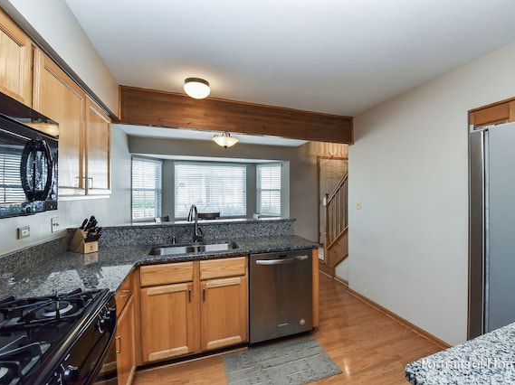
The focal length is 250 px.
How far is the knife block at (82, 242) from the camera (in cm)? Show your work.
Opposite edges: (68, 244), (98, 244)
Actual span ≈ 24.4 cm
Apparent span = 98 − 68 = 30 px
Distance = focal length × actual span / apparent span = 250 × 24.4 / 30 = 203.3 cm
